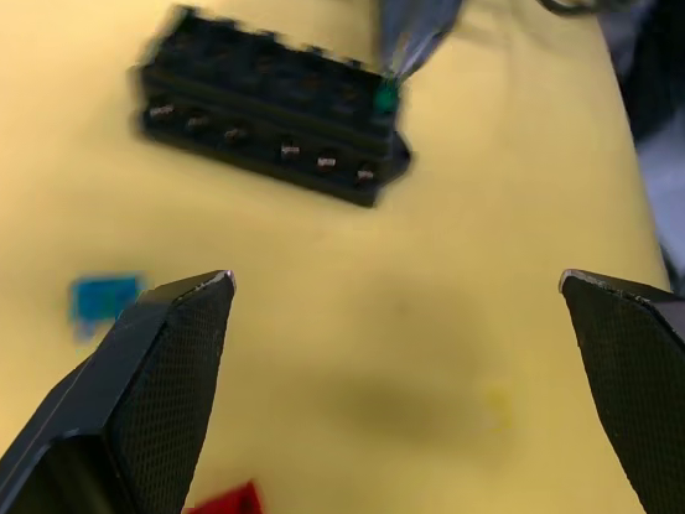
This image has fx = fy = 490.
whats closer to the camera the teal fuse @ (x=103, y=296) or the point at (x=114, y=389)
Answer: the point at (x=114, y=389)
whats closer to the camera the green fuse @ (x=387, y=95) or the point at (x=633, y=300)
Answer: the point at (x=633, y=300)
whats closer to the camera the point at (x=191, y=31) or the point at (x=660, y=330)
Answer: the point at (x=660, y=330)
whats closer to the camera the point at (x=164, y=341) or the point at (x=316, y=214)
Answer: the point at (x=164, y=341)
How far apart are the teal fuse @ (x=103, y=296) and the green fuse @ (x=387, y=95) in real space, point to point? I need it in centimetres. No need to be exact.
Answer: around 11 cm
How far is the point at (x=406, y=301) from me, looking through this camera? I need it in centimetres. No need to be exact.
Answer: around 17 cm
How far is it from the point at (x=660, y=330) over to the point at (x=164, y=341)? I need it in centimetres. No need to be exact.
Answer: around 7 cm
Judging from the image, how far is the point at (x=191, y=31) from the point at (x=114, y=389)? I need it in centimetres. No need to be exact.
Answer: around 15 cm
